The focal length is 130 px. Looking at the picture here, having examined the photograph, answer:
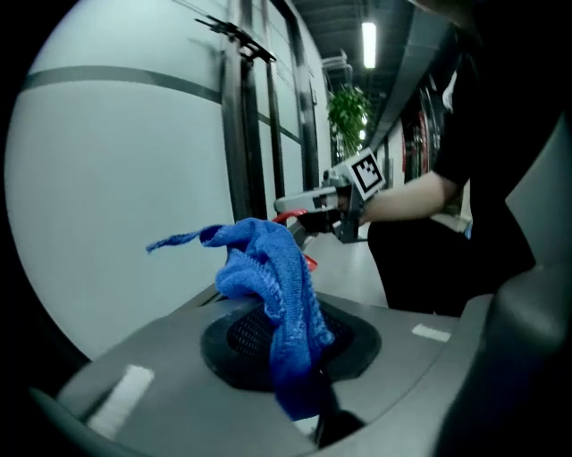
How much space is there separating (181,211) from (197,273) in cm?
19.4

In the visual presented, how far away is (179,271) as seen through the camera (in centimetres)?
30.8

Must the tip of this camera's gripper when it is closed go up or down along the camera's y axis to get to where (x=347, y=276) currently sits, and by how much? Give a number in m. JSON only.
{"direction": "down", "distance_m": 0.230}

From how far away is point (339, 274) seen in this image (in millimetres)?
727

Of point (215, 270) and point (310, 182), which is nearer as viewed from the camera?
point (215, 270)

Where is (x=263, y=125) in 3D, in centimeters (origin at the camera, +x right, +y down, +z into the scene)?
(-11.0, -50.4, 57.1)

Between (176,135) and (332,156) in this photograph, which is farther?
(332,156)

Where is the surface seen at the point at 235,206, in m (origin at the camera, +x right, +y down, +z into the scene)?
(-0.184, -0.074, 0.475)

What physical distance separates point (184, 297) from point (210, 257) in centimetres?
15.0

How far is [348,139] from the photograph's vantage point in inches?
69.99

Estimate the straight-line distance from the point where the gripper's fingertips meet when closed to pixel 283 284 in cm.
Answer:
3.4

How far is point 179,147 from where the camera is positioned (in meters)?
0.273

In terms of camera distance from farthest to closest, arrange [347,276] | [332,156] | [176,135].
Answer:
[332,156], [347,276], [176,135]

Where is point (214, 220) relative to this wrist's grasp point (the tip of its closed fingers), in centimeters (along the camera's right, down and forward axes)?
(-23.9, -7.2, 30.2)

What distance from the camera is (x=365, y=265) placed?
74.9 cm

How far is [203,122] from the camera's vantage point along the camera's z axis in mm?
317

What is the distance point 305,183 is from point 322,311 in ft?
3.975

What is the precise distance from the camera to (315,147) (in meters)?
1.114

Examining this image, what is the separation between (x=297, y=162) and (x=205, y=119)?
78.2cm

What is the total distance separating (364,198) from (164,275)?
47.9cm

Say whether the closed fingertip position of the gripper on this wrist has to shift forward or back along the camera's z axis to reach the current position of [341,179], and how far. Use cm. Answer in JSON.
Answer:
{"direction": "forward", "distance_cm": 10.2}

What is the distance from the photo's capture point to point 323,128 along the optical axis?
1487 millimetres

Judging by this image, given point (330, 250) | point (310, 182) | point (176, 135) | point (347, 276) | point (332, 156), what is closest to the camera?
point (176, 135)

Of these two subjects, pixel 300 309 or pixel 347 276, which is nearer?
pixel 300 309

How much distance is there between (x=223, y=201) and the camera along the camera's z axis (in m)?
0.435

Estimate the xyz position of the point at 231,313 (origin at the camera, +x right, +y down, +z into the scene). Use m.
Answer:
(-0.030, 0.048, 0.064)

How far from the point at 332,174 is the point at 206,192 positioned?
35.8 cm
